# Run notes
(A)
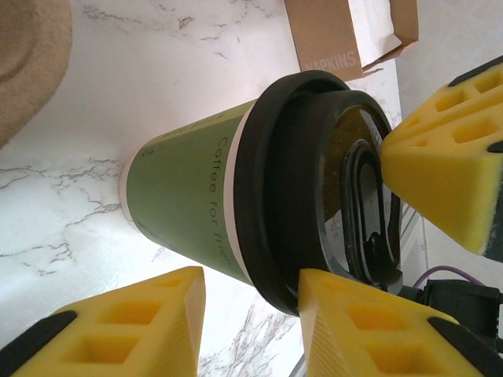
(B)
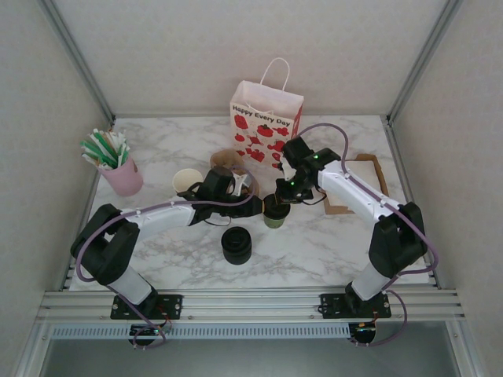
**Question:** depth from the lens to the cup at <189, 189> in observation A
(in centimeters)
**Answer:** 10.7

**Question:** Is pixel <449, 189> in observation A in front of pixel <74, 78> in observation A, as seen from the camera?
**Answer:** yes

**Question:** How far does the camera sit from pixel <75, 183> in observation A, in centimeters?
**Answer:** 15.0

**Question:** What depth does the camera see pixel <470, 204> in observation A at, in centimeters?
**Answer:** 8.3

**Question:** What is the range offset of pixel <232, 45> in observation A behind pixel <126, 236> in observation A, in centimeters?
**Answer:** 5.8

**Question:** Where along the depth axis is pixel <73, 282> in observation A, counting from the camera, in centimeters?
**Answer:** 14.9

